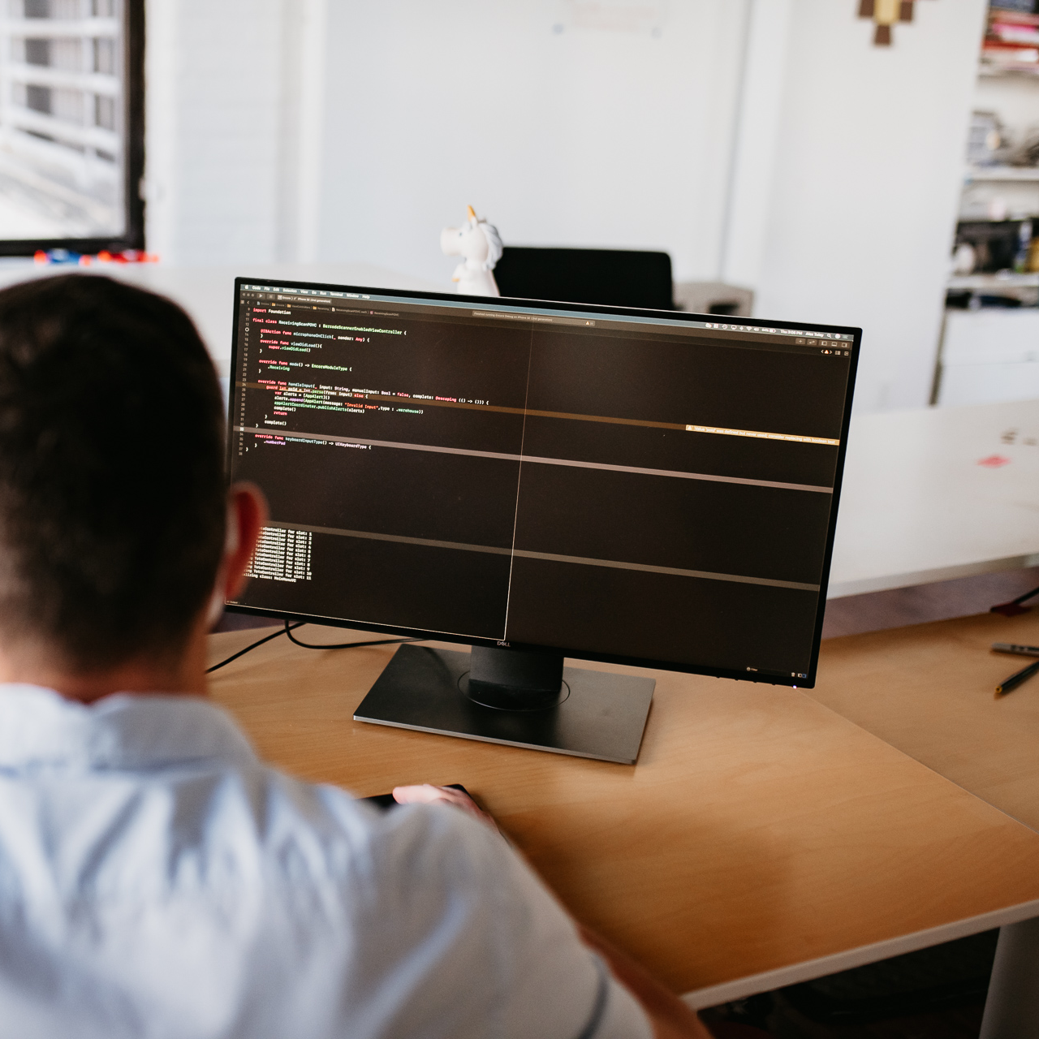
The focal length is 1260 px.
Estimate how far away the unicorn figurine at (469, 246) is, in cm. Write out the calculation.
Opposite edges: (467, 209), (499, 294)
Real size ≈ 12.5 cm
Size in the image = √((499 − 467)² + (294 − 209)²) = 91 px
Depth = focal length × real size / size in the image = 1260 × 12.5 / 91 = 173.1 cm
